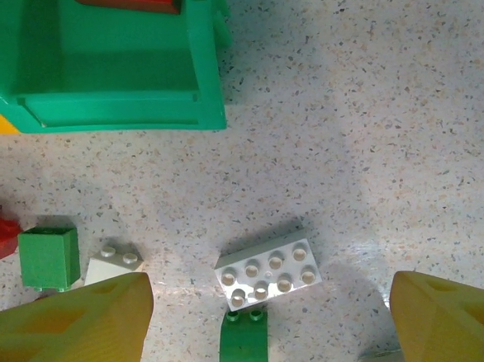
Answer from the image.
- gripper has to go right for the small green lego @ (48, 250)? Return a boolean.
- False
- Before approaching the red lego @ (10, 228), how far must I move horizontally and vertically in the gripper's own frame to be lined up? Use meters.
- Left 0.178 meters; down 0.062 meters.
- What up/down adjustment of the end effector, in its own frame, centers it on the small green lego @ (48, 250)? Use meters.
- Down 0.072 meters.
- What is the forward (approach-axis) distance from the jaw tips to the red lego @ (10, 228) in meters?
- 0.111 meters.
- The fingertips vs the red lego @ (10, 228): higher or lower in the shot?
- Lower.
